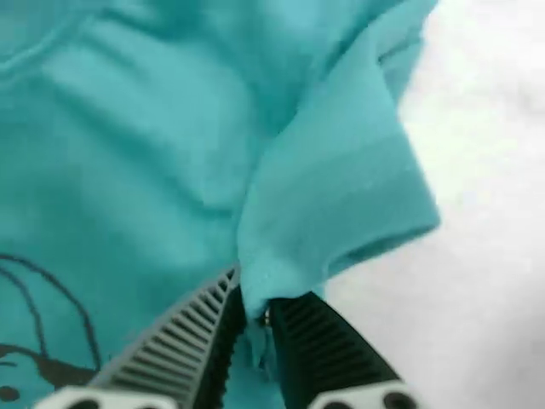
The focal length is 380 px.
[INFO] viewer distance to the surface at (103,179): 0.123m.
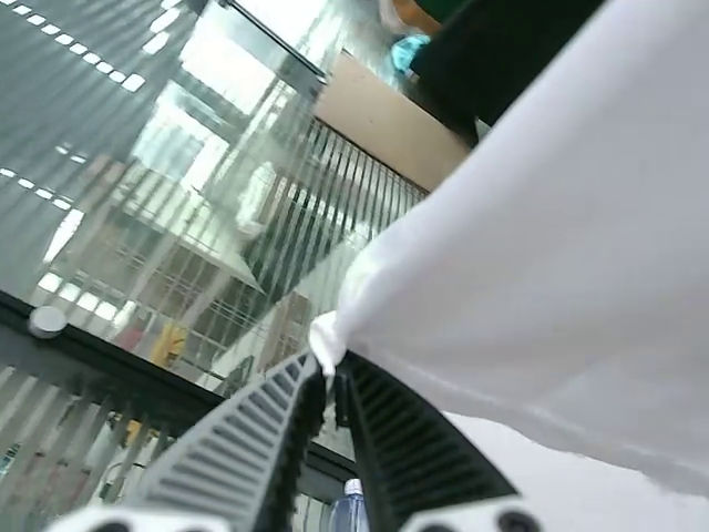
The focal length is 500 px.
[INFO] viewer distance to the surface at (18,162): 0.676m.
